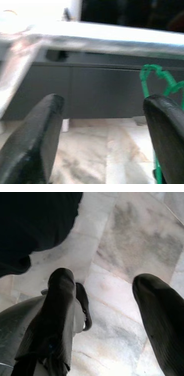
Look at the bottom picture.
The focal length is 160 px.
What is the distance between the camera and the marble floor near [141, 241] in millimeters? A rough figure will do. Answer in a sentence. The photo places the marble floor near [141, 241] at a depth of 615 mm.
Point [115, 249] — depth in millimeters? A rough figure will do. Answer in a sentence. Measured from the camera, point [115, 249] is 618 mm away.
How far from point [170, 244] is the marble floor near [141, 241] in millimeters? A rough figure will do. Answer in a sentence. The Euclidean distance from the marble floor near [141, 241] to point [170, 244] measures 110 mm.
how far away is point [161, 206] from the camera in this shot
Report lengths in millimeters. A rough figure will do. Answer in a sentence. Point [161, 206] is at a depth of 612 mm.
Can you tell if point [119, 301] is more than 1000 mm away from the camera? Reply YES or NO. NO
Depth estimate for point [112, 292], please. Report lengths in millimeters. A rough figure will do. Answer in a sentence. Point [112, 292] appears at a camera distance of 622 mm.
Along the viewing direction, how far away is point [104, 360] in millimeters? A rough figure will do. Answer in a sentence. Point [104, 360] sits 629 mm from the camera.
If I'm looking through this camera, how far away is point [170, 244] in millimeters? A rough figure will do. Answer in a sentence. In camera coordinates, point [170, 244] has a depth of 614 mm.
